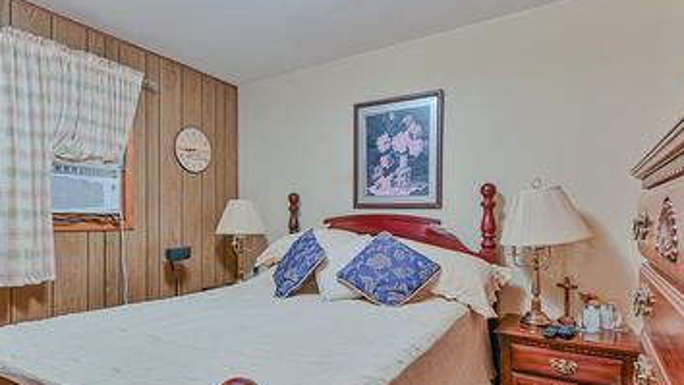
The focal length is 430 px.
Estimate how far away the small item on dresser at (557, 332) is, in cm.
203.7
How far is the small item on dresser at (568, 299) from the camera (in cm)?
229.9
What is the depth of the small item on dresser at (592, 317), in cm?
213.9
